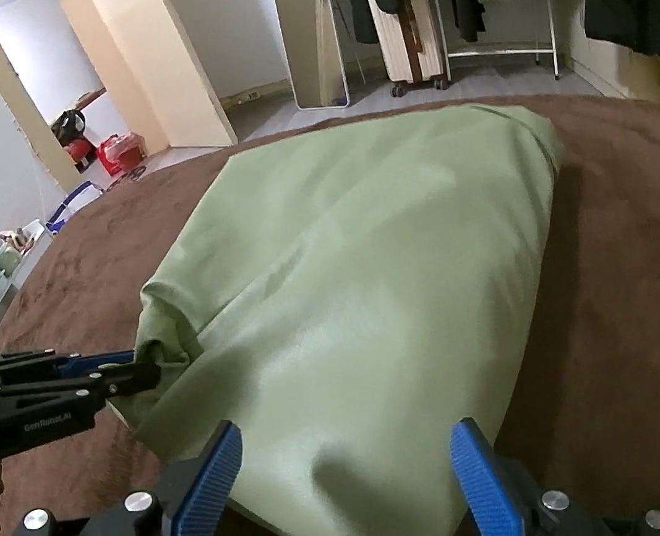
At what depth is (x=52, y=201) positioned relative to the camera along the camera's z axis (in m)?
1.36

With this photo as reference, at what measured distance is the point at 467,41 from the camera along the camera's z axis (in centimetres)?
146.2

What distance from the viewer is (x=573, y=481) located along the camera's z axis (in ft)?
0.48

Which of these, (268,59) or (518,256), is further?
(268,59)

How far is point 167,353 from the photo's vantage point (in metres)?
0.24

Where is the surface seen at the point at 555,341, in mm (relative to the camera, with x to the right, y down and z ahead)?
(142, 42, 206)

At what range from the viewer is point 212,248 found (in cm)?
29.8

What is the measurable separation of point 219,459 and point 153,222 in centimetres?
48.7

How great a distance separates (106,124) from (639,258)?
4.07m

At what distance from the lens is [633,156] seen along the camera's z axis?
319mm

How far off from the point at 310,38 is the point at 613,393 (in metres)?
2.09

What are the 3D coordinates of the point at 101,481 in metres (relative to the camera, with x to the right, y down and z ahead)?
(-0.196, 0.170, 0.238)

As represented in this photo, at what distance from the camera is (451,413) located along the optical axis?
139 mm

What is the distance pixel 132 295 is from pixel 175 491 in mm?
370

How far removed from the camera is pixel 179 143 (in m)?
2.20

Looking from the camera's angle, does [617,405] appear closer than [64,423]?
No

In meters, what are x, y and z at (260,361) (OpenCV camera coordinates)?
(-0.038, 0.050, 0.200)

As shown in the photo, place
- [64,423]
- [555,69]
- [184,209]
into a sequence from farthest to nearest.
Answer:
[555,69]
[184,209]
[64,423]

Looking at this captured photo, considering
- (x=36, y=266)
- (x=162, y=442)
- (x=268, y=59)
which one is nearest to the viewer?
(x=162, y=442)

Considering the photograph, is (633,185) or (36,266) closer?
(633,185)

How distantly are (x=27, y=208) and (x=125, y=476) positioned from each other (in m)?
1.57

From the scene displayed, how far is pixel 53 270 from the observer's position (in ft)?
1.78

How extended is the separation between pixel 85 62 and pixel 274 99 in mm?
2997
